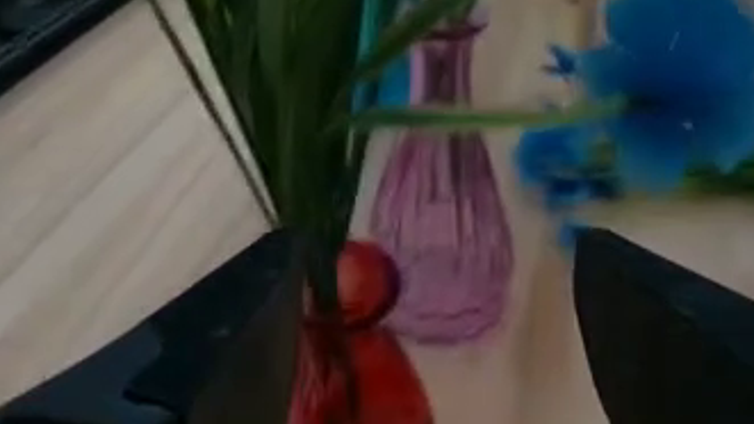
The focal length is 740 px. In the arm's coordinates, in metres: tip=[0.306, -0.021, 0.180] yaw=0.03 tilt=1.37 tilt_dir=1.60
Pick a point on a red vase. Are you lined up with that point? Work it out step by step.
Red vase: pixel (363, 409)
Going straight down, the gripper lands: below the picture
Error right in the picture ≈ -0.014 m
Error up in the picture ≈ 0.062 m
Picture right, in the arm's axes = (cos(yaw), sin(yaw)) = (cos(0.03), sin(0.03)) = (1.000, 0.030)
Picture up, in the arm's axes = (-sin(yaw), cos(yaw)) = (-0.030, 1.000)
Move = error right × picture right + error up × picture up = -0.014 × (1.000, 0.030) + 0.062 × (-0.030, 1.000) = (-0.016, 0.062) m
Target = tip + move = (0.306, -0.021) + (-0.016, 0.062) = (0.290, 0.041) m
Length of the move = √((-0.016)² + 0.062²) = 0.064 m
Lined up (within 0.02 m)? 0.064 ≥ 0.02, so no
